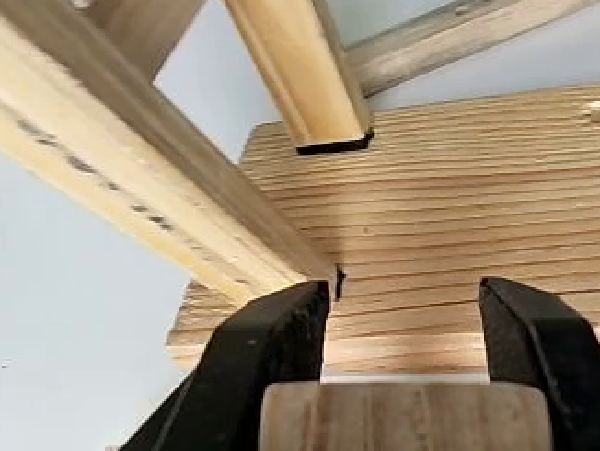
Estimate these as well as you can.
distance from camera to the spot at (184,194) - 15.1 centimeters
shallower of the spot at (437,394) and the spot at (2,65) - The spot at (437,394)
the spot at (464,13) camera distance - 29.9 centimeters
depth reading for the spot at (593,267) - 17.5 centimeters
the spot at (72,404) range from camera - 23.9 centimeters
